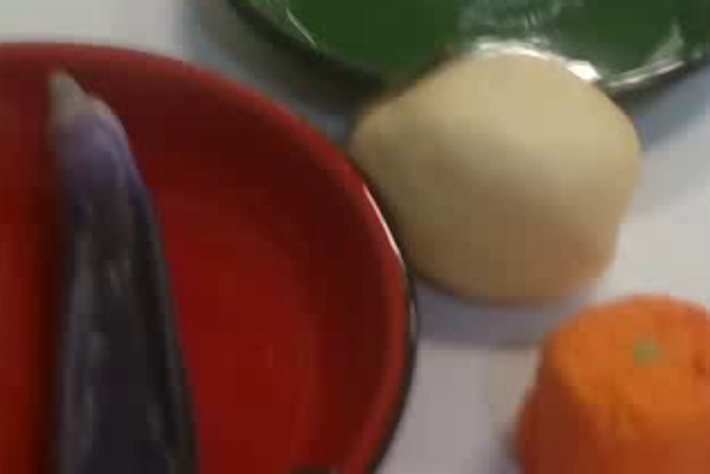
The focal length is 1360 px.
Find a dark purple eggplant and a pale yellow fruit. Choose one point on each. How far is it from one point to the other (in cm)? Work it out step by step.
Dark purple eggplant: at (122, 405), depth ≈ 35.3 cm
Pale yellow fruit: at (503, 163), depth ≈ 39.4 cm
Gap in the image plane ≈ 12.1 cm
Depth gap = 39.4 - 35.3 = 4.1 cm
Straight-line distance = √(gap in the image plane² + depth gap²) = √(12.1² + 4.1²) = 12.8 cm
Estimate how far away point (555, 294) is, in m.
0.420
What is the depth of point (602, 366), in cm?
35.4
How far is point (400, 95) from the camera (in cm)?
43.2
